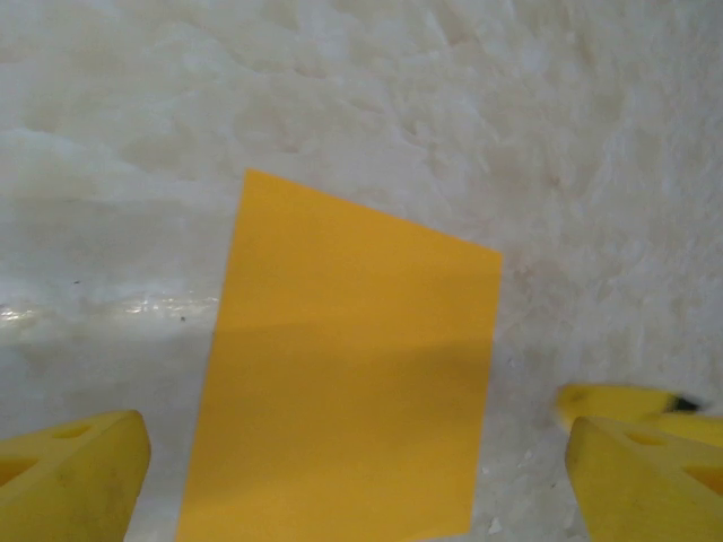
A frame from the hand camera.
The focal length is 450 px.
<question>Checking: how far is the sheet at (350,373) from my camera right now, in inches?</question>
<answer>10.0 inches.</answer>
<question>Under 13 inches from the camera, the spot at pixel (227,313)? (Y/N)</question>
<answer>Y.</answer>
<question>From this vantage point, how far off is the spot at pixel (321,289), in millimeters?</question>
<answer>246 millimeters.</answer>
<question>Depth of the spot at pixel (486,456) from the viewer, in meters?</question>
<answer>0.312 meters.</answer>
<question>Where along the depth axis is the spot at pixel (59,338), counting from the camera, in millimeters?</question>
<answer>181 millimeters.</answer>
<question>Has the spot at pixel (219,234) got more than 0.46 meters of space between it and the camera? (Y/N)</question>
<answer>N.</answer>
